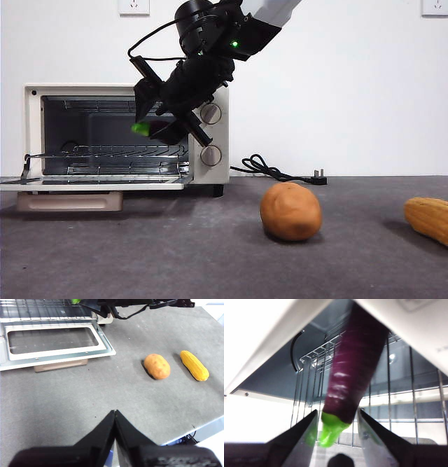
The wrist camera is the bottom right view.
**What would you say the width of the dark purple eggplant seen at <355, 365> is?**
0.031 m

**How long would the dark purple eggplant seen at <355, 365> be if I held it up to a ruler?**
0.103 m

**Looking at this photo, what's the depth of the dark purple eggplant seen at <355, 365>?**
0.114 m

